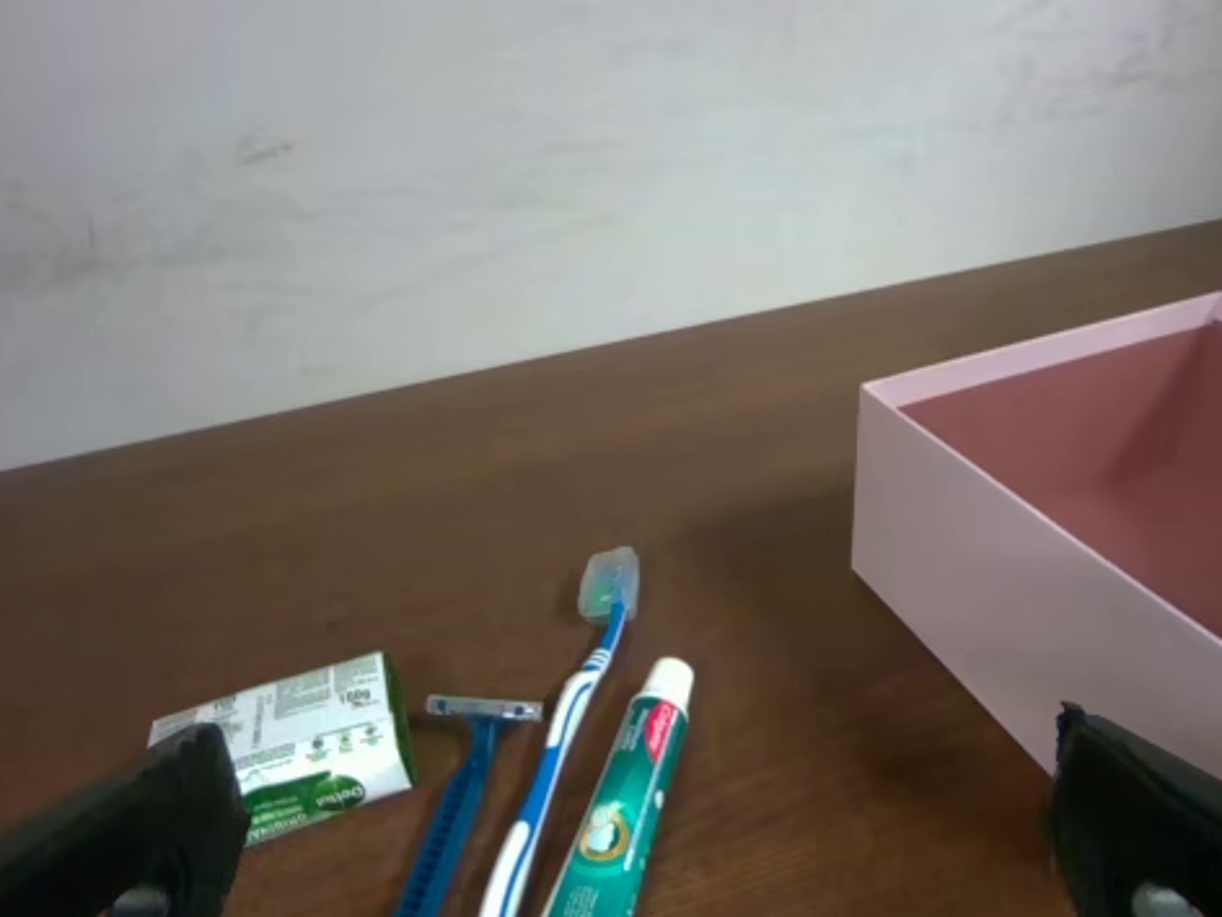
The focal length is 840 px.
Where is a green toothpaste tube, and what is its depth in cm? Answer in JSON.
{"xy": [594, 894], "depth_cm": 24.4}
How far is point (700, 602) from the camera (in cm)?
37.6
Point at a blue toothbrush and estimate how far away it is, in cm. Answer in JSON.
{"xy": [612, 568], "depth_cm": 37.9}
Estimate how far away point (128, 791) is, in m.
0.076
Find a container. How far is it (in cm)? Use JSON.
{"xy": [1163, 542], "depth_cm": 37.9}
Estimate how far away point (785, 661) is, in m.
0.340
